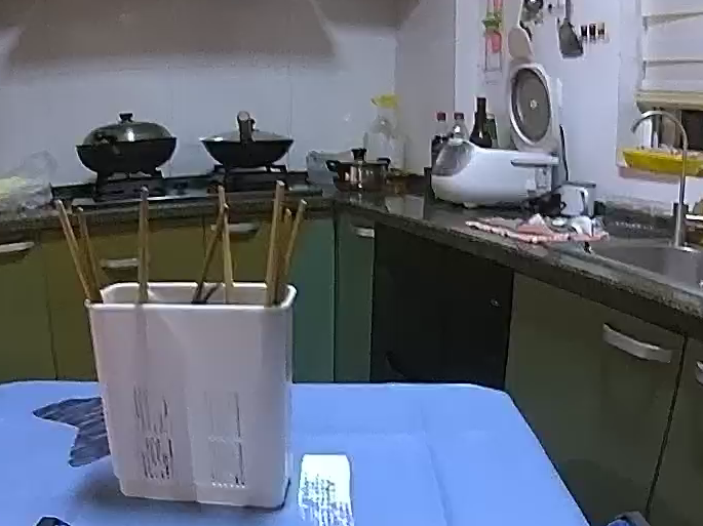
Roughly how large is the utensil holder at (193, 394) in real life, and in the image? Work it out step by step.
True size ≈ 16.6 cm
Edge pixels: (187, 502), (192, 285)
Apparent size = √((192 - 187)² + (502 - 285)²) = 217 px
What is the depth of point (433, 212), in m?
1.54
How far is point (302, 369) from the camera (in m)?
2.03
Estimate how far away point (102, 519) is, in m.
0.44
